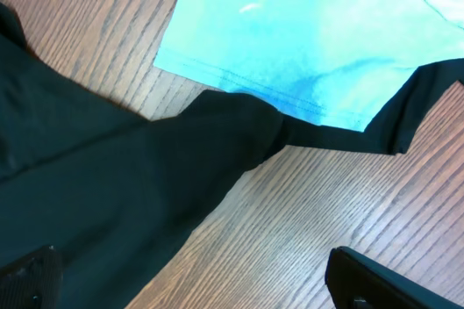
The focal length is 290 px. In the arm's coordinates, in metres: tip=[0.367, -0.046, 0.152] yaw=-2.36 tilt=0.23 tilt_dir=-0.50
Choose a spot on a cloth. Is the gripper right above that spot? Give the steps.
Cloth: at (324, 56)
Going straight down, the gripper lands at: (207, 161)
Offset right in the picture ≈ 0.089 m
Offset up in the picture ≈ 0.085 m
Picture right, in the arm's axes = (cos(yaw), sin(yaw)) = (cos(-2.36), sin(-2.36)) = (-0.710, -0.704)
Picture up, in the arm's axes = (-sin(yaw), cos(yaw)) = (0.704, -0.710)
Move = offset right · picture right + offset up · picture up = 0.089 · (-0.710, -0.704) + 0.085 · (0.704, -0.710) = (-0.003, -0.123) m
Goal = tip + move = (0.367, -0.046) + (-0.003, -0.123) = (0.364, -0.169) m
Length of the move = √((-0.003)² + (-0.123)²) = 0.123 m
Lined up (within 0.02 m)? 0.123 ≥ 0.02, so no
